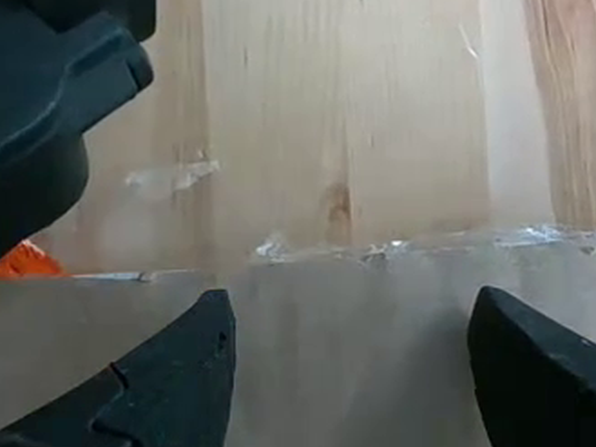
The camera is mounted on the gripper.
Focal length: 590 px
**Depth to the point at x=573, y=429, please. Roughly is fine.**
0.07 metres

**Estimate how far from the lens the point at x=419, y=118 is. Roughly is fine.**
0.20 metres

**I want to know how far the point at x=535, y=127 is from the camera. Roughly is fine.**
0.19 metres

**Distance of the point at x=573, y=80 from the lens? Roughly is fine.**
0.19 metres

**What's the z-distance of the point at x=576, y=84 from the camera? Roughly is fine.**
0.19 metres

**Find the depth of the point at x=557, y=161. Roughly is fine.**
0.19 metres

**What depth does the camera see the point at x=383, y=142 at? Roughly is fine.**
0.20 metres

